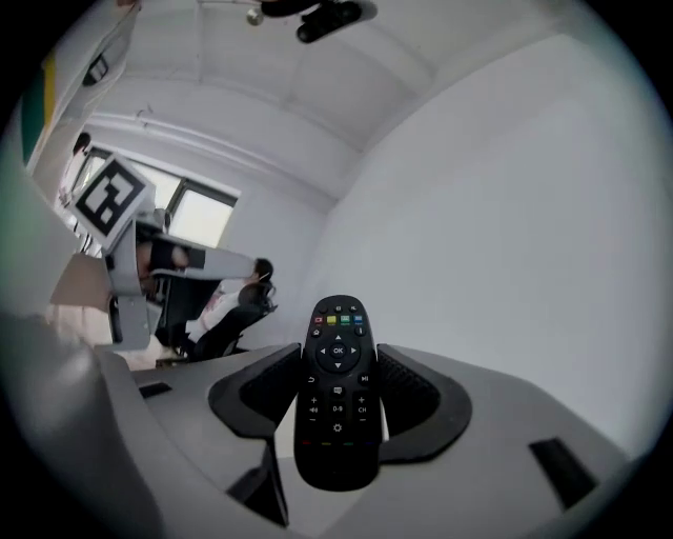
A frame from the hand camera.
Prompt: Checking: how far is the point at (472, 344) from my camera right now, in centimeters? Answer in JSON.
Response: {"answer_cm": 28.3}

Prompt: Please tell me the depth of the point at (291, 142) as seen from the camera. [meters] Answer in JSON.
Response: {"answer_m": 1.648}

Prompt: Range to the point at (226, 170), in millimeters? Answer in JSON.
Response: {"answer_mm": 1450}

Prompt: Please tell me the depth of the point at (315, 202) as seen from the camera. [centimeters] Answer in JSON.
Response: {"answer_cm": 182.7}

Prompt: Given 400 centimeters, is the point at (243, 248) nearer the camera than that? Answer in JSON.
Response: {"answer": true}

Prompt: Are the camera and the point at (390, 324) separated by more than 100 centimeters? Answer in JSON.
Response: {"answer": false}

